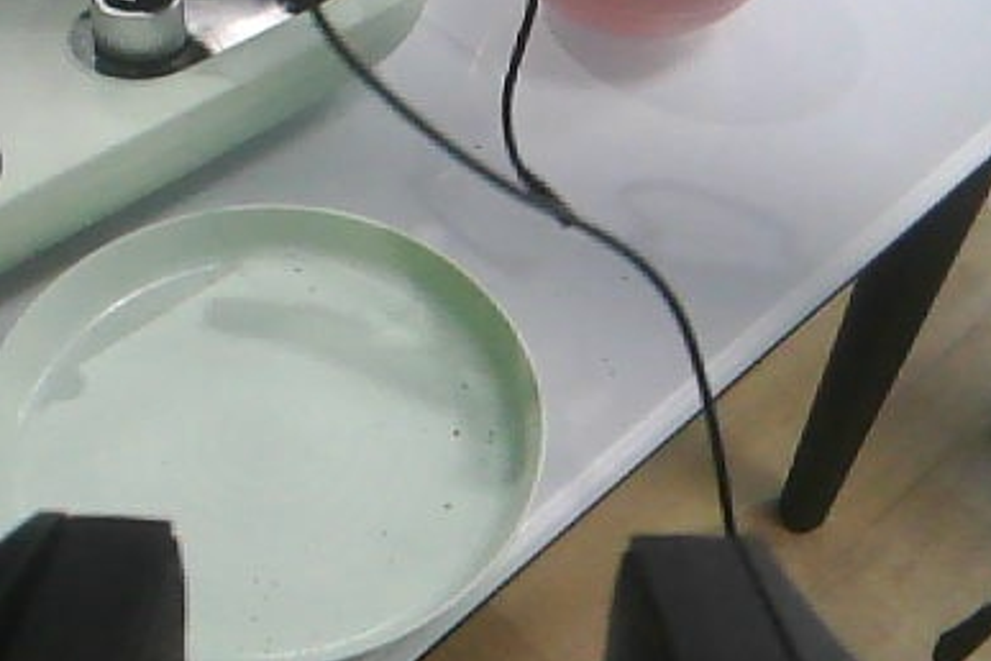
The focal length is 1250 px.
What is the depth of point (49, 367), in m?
0.44
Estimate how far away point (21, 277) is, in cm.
47.1
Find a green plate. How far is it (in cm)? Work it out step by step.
Location: (290, 385)
Edges: (57, 282), (482, 573)
Size in pixels = sqrt((482 - 57)^2 + (573 - 282)^2) = 515 px
Actual size ≈ 18.1 cm
Distance = focal length * actual size / size in pixels = 1250 * 18.1 / 515 = 43.9 cm
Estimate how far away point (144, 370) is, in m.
0.44
